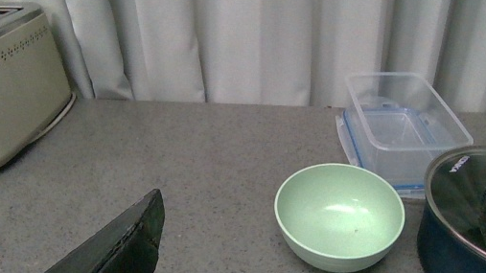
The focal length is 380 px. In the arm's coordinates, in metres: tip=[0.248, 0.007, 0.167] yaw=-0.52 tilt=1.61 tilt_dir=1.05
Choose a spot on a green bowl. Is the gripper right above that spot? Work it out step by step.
Green bowl: pixel (338, 216)
Where the gripper would land: below the picture
Offset right in the picture ≈ 0.050 m
Offset up in the picture ≈ 0.257 m
Picture right, in the arm's axes = (cos(yaw), sin(yaw)) = (cos(-0.52), sin(-0.52)) = (0.868, -0.497)
Picture up, in the arm's axes = (-sin(yaw), cos(yaw)) = (0.497, 0.868)
Move = offset right · picture right + offset up · picture up = 0.050 · (0.868, -0.497) + 0.257 · (0.497, 0.868) = (0.171, 0.198) m
Target = tip + move = (0.248, 0.007) + (0.171, 0.198) = (0.419, 0.205) m
Length of the move = √(0.171² + 0.198²) = 0.262 m
Lined up (within 0.02 m)? 0.262 ≥ 0.02, so no
